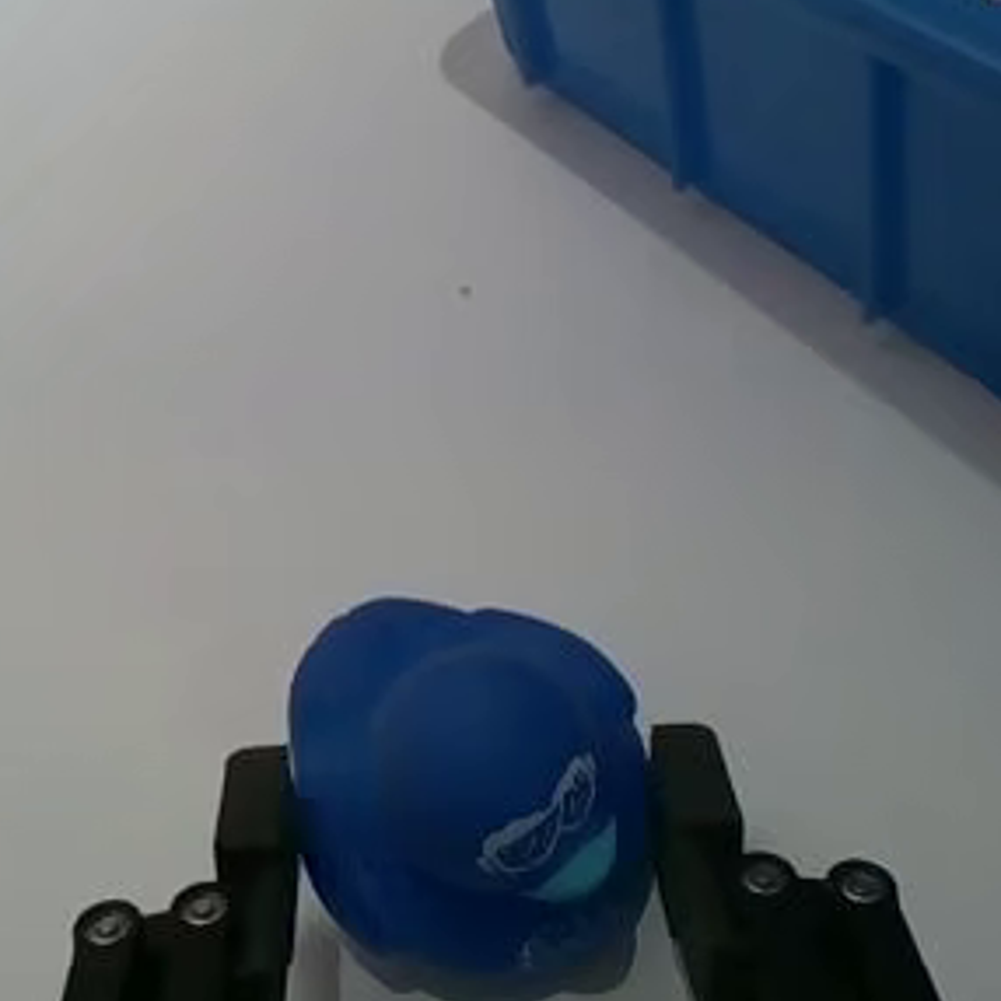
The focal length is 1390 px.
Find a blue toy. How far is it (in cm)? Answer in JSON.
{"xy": [463, 796], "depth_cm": 14.0}
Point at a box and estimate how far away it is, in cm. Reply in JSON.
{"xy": [869, 162], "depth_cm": 19.0}
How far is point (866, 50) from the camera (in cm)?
17.1
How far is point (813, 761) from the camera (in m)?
0.177
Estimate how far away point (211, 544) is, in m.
0.214
